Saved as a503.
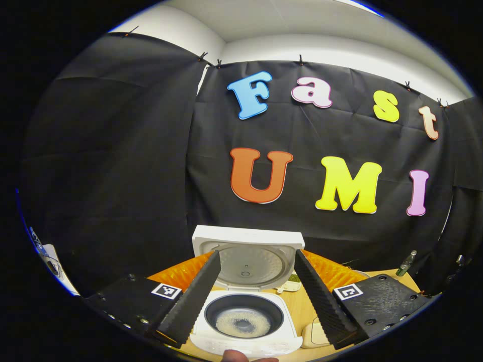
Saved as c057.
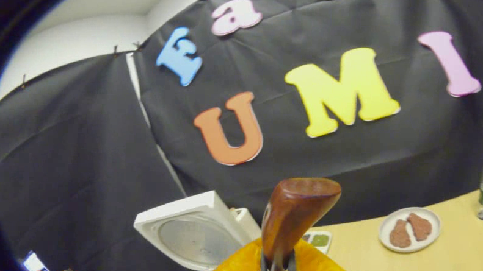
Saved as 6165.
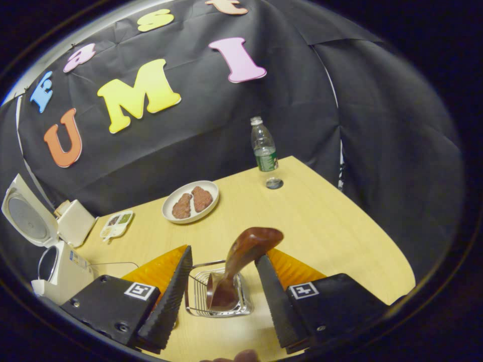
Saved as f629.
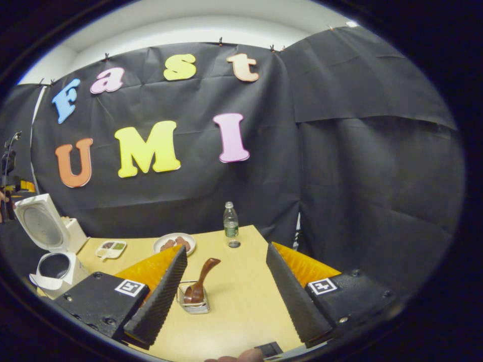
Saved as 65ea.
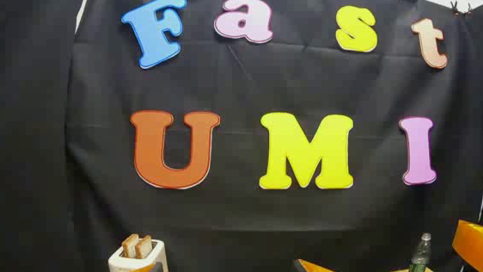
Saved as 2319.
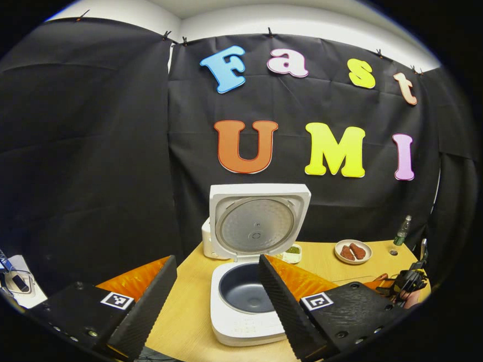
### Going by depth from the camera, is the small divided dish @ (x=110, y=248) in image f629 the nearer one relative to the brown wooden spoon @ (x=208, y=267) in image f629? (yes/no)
No

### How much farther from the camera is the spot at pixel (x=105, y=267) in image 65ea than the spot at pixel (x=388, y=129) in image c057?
32.2 cm

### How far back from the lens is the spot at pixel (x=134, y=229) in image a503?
60.7 cm

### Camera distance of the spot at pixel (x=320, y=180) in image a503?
70.3 cm

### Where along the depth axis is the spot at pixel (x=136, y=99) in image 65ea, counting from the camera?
93.7 cm

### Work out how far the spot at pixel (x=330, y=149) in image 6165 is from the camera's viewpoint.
79.7 cm

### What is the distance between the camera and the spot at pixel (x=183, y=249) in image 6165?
12.6 cm

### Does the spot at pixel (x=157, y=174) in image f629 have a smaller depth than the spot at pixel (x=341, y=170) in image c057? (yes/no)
No

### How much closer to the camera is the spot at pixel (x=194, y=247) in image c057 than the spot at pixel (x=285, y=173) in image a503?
41.1 cm

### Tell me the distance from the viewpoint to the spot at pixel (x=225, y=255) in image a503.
29.3 cm

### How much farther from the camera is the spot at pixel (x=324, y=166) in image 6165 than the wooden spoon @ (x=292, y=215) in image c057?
76.5 cm

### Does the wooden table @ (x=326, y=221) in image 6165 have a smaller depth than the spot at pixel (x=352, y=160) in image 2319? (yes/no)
Yes

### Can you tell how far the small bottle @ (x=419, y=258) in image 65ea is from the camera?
59.3 cm

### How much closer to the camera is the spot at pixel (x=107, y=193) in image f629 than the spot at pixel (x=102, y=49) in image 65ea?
28.6 cm

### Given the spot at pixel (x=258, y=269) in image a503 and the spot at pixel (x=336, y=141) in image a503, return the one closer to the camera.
The spot at pixel (x=258, y=269) in image a503

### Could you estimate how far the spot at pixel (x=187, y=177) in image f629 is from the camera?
81.9 cm

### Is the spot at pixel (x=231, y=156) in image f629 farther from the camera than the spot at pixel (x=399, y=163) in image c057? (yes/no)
Yes

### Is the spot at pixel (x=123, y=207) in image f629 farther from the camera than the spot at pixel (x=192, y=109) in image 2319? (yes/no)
No

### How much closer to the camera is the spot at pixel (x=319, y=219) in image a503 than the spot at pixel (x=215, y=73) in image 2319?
11.2 cm

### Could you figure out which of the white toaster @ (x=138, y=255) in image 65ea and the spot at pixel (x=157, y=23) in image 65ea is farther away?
The spot at pixel (x=157, y=23) in image 65ea

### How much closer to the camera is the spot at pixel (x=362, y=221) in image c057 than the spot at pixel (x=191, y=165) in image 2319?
37.1 cm

